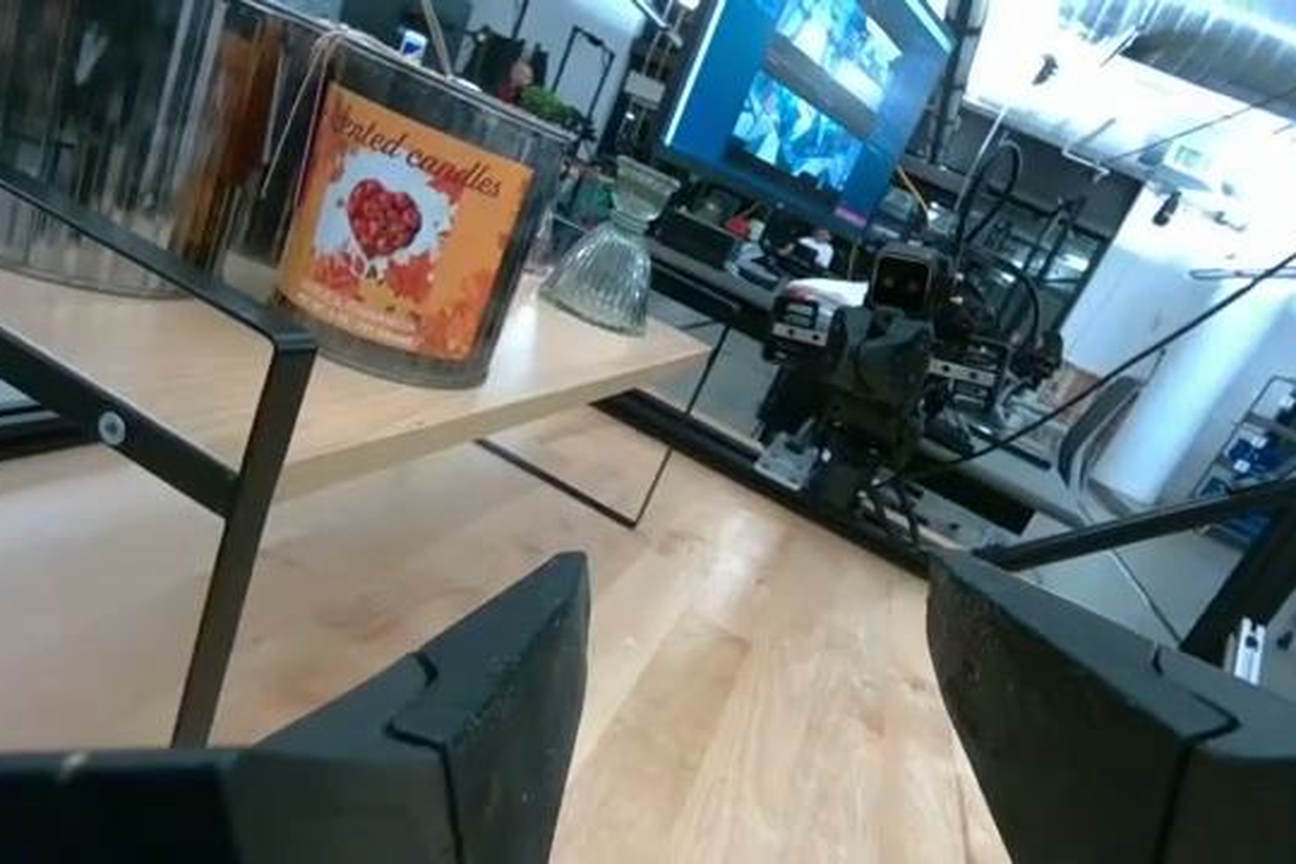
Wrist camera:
Prompt: Does the orange tag near [411, 193] surpass 3 inches in width? True or false?
Response: False

